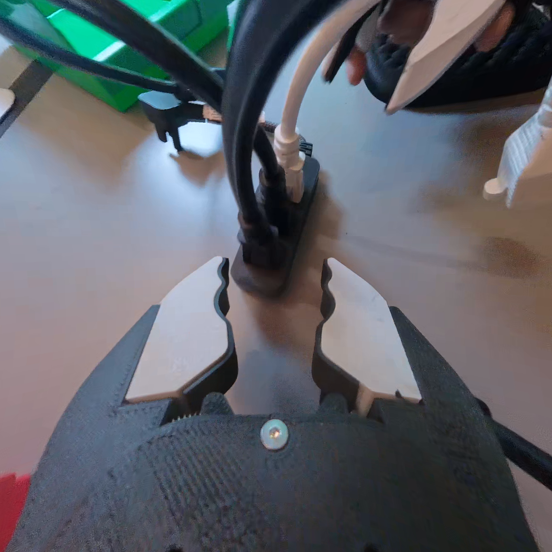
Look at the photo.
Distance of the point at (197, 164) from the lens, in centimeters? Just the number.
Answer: 23.0
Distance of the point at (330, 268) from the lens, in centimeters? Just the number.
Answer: 11.5
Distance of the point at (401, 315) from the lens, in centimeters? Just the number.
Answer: 8.8
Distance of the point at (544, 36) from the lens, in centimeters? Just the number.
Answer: 22.0
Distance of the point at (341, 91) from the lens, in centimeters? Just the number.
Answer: 24.8
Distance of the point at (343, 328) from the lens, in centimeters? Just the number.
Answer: 8.2
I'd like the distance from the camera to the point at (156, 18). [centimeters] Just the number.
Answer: 22.7
